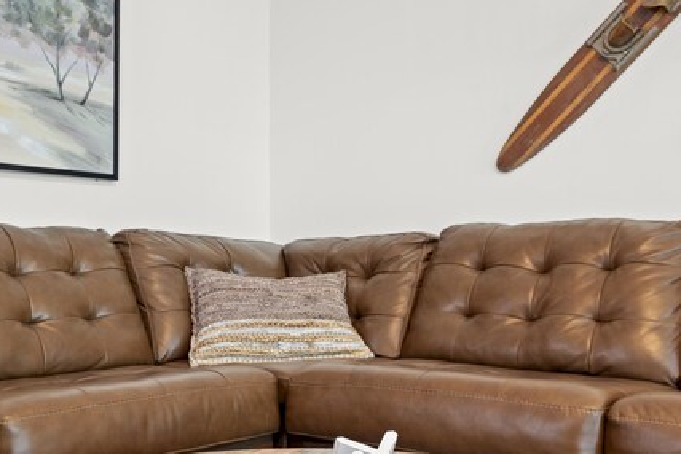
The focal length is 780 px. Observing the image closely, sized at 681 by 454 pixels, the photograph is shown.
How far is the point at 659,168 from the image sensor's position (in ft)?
8.87

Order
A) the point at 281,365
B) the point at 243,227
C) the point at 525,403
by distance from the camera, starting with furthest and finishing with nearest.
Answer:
the point at 243,227
the point at 281,365
the point at 525,403

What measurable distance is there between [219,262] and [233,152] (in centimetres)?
84

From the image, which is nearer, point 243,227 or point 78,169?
point 78,169

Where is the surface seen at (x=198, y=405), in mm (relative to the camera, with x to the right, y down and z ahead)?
(-375, 472, 2007)

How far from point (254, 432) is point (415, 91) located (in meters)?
1.71

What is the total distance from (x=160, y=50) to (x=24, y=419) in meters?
1.99

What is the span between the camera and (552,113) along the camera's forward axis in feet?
9.55

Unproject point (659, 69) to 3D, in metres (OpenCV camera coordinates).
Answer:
(1.06, -0.52, 2.72)

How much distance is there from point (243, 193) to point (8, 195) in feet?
3.87

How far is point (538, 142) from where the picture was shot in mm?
2935

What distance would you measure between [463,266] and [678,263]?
66cm

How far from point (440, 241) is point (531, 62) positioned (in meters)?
0.77

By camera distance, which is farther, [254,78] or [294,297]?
[254,78]

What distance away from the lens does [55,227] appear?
2.59 meters

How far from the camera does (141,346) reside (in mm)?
2504

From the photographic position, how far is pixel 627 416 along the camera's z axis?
1.73m

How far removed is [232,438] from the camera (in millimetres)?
2089

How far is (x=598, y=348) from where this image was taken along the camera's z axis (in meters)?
2.27

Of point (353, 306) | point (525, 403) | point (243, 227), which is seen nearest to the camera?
point (525, 403)

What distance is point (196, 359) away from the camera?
242cm

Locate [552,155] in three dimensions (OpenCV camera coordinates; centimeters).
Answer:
(77, -26, 292)

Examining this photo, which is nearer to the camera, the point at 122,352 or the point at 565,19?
the point at 122,352
